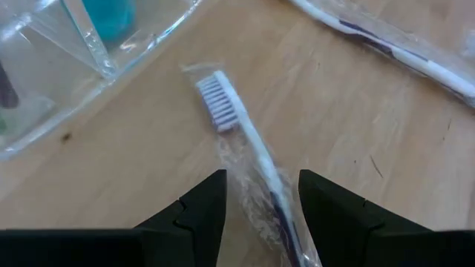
How far away along the pointing direction is the plastic-wrapped white toothbrush at (255, 167) from the gripper fingertips? 0.3 inches in the pointing direction.
Work out how far left or right the plastic-wrapped white toothbrush at (255, 167) is from the claw. Roughly 0.1 inches to the left.
